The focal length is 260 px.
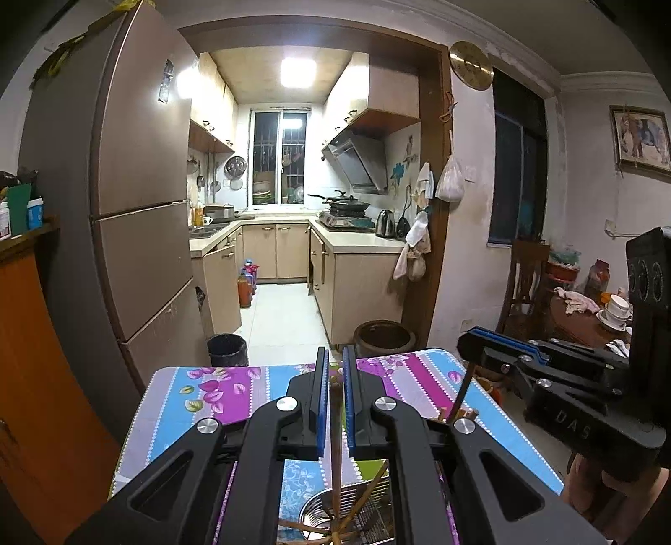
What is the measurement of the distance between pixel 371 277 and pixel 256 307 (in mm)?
1331

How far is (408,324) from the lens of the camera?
1762 millimetres

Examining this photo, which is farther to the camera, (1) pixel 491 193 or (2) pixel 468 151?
(1) pixel 491 193

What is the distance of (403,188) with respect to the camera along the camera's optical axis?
1.771 metres

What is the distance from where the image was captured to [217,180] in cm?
286.5

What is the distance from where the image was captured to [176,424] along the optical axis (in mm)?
378

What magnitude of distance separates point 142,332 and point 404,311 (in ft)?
5.275

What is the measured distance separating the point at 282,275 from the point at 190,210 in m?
1.333

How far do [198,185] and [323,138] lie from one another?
1604 mm

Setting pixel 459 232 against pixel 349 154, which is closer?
pixel 459 232

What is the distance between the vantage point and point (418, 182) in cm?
137.0

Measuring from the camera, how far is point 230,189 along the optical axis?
296.1 centimetres

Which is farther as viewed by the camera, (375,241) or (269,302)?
(269,302)

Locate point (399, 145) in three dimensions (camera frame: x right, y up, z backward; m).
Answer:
(0.503, 1.081, -1.747)

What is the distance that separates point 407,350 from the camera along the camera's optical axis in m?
1.419

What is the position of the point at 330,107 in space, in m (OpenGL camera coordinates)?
(-0.044, 1.923, -2.325)

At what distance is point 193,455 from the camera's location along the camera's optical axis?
0.174ft
